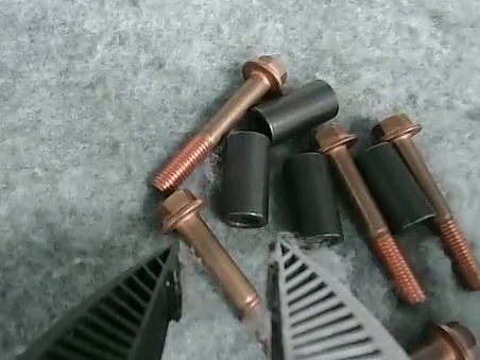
How long is the black sleeves at (x=245, y=178), as best you can tell? Report lengths in centimetres.
Answer:
3.6 centimetres
Estimate how far from the lens the black sleeves at (x=245, y=178) is. Report lengths in centimetres.
Answer:
17.2 centimetres
Would the black sleeves at (x=245, y=178) make it through a 3 centimetres-wide passage?
Answer:
Yes
